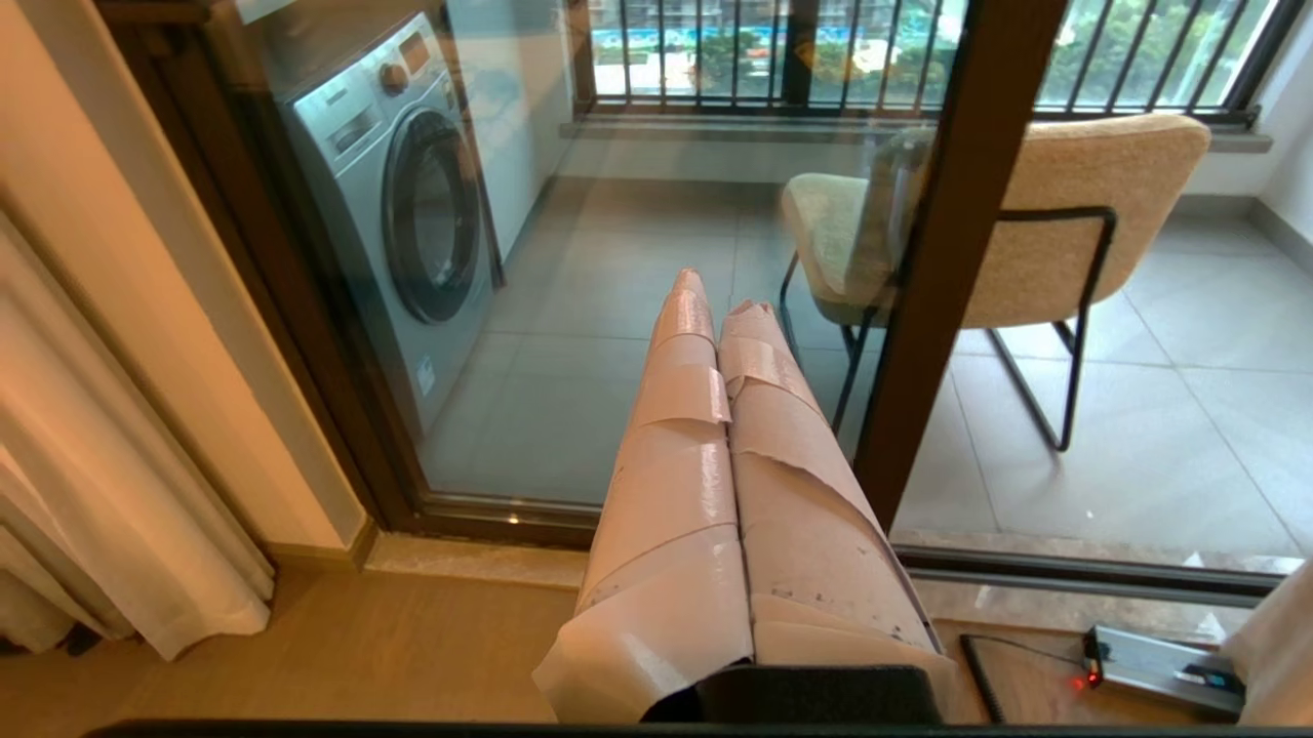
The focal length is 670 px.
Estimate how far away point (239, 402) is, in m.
1.005
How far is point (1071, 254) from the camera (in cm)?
116.4
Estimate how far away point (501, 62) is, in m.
0.744
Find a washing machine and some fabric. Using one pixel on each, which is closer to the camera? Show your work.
Washing machine: at (385, 152), depth ≈ 84.8 cm
Fabric: at (129, 551), depth ≈ 106.1 cm
Comparison: 84.8 < 106.1
Closer to the camera: washing machine
